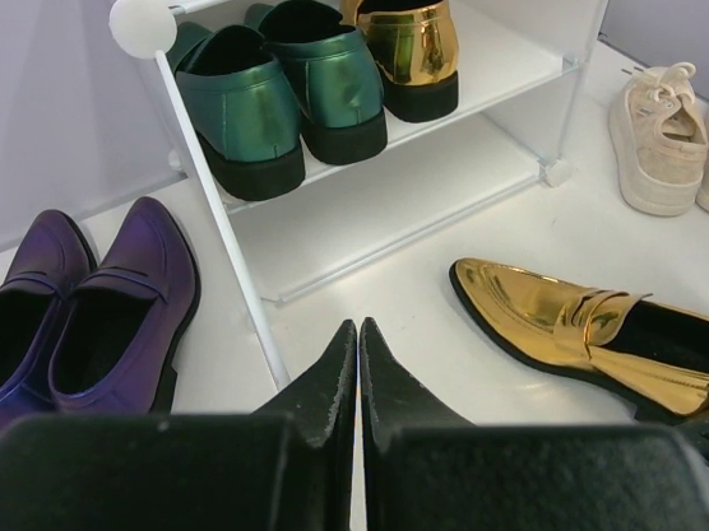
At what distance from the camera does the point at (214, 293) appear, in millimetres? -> About 568 millimetres.
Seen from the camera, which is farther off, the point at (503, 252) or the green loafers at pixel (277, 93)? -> The point at (503, 252).
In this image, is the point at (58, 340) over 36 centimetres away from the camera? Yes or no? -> Yes.
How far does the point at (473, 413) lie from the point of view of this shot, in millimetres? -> About 465 millimetres.
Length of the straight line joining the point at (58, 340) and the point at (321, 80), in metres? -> About 0.334 metres.
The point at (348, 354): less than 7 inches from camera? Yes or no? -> Yes.
